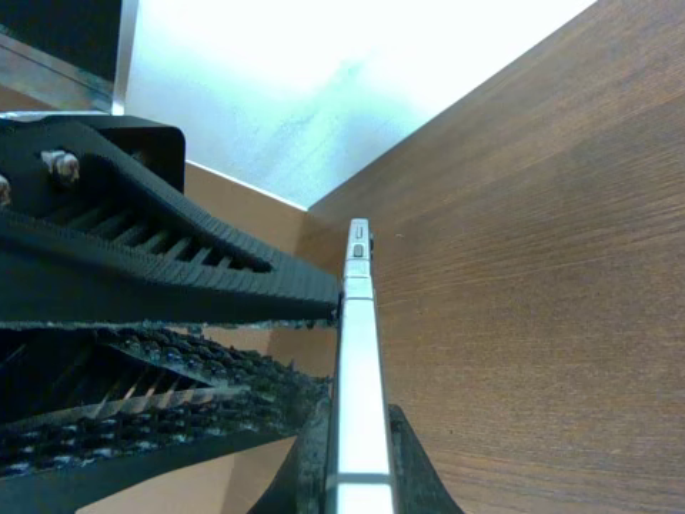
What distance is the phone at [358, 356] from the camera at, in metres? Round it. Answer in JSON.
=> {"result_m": 0.09}
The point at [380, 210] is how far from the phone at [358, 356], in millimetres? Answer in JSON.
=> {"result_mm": 560}
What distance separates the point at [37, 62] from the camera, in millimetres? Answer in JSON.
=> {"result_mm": 765}
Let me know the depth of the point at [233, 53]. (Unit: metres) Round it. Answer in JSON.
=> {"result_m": 0.58}
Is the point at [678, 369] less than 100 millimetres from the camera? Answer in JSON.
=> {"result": false}
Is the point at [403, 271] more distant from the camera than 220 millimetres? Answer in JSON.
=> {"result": true}
